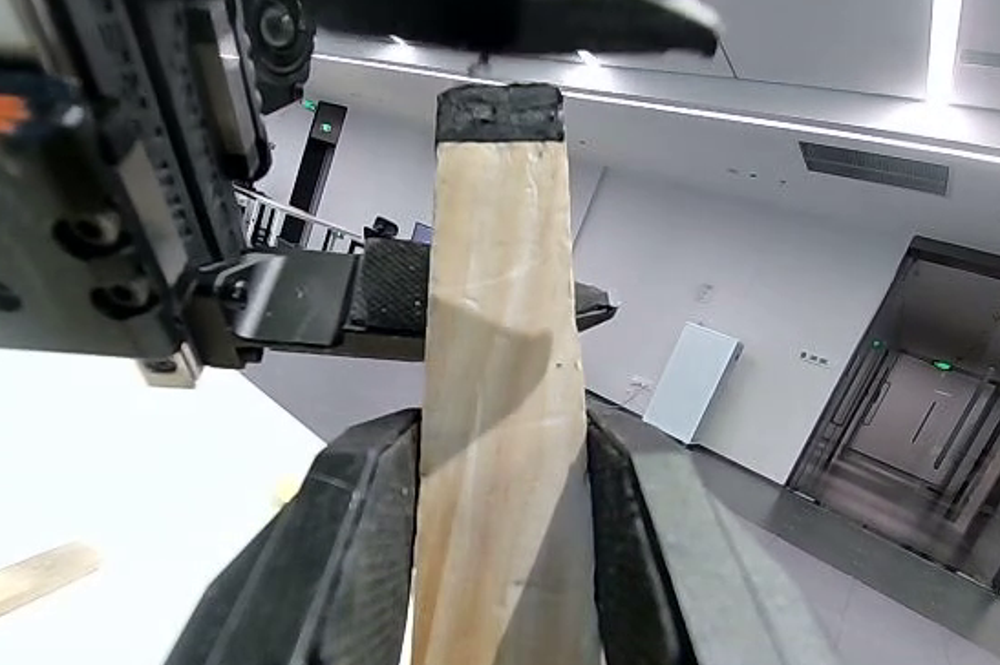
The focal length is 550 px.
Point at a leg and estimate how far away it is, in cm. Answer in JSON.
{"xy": [501, 285], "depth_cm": 10.1}
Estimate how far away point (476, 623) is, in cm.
8.7
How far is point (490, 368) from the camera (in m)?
0.098
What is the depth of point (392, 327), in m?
0.129
